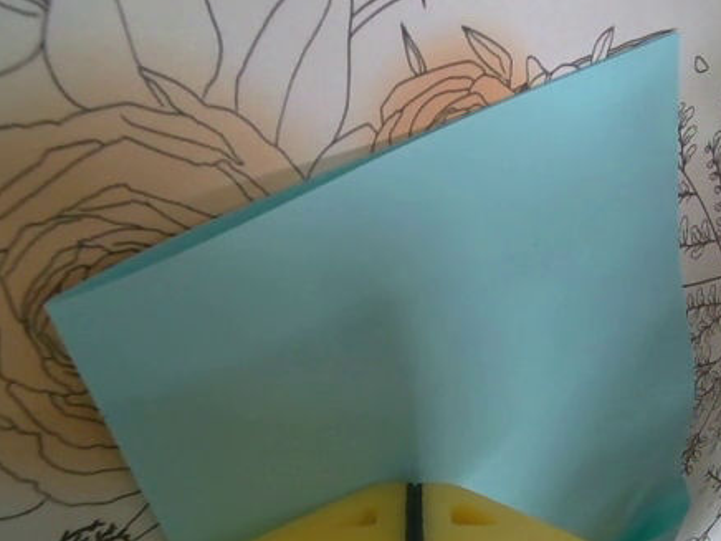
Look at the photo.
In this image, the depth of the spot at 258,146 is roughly 68 millimetres.
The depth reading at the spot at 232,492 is 77 millimetres.
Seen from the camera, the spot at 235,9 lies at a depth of 62 millimetres.
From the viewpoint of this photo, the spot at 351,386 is 81 millimetres away.
